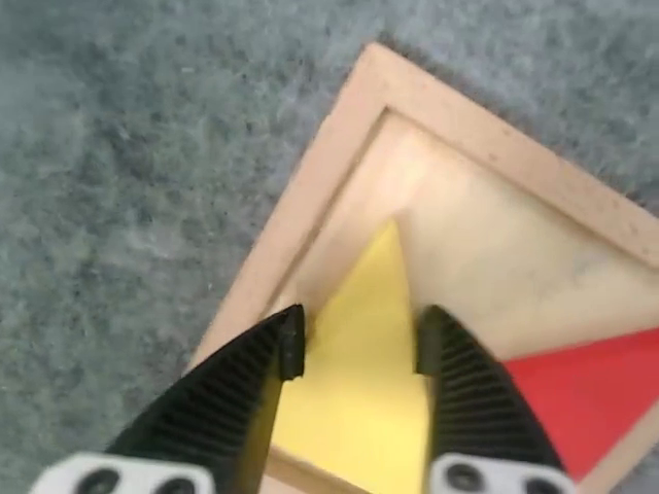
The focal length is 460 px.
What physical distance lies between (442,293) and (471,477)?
5.2cm

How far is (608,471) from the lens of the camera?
13.4 centimetres

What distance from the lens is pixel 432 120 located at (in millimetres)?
104

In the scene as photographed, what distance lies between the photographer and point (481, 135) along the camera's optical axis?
0.344 ft

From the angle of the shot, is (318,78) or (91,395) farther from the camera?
(91,395)

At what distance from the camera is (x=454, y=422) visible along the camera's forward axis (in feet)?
0.29

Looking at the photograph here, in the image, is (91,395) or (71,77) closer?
(71,77)

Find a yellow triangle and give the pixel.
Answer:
(354, 422)

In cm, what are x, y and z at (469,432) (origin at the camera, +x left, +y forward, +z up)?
(-2.4, 8.5, -3.4)

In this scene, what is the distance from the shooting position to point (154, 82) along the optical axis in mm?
105

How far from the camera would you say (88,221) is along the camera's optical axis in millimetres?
116

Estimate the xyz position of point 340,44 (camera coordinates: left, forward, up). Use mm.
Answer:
(0, 102, 44)

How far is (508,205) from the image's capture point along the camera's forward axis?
11.2 cm

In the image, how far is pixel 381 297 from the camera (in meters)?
0.12

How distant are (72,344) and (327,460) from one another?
7.8cm

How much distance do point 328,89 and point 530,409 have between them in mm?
80
